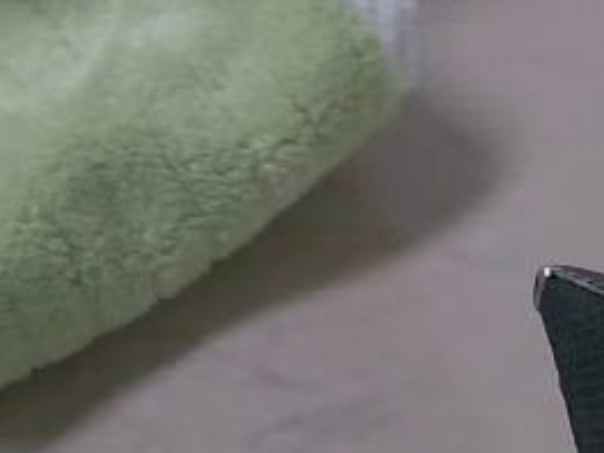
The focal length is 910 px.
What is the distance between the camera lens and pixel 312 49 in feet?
0.575

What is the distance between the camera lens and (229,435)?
158 mm

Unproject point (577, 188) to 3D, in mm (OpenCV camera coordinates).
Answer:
(56, -8, 197)

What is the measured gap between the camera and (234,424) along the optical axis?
159mm

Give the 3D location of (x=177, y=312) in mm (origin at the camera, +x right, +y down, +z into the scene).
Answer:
(-23, 16, 168)

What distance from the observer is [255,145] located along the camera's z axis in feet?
0.551

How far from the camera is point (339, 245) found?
7.06 inches

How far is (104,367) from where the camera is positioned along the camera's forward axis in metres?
0.161

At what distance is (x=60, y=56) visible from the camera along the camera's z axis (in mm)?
175

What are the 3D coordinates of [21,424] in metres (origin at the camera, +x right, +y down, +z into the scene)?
(-0.049, 0.035, 0.154)

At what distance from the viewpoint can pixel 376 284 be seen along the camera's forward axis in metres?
0.176

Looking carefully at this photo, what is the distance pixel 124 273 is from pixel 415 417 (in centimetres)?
5.7

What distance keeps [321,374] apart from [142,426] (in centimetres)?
3.3

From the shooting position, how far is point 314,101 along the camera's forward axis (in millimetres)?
173
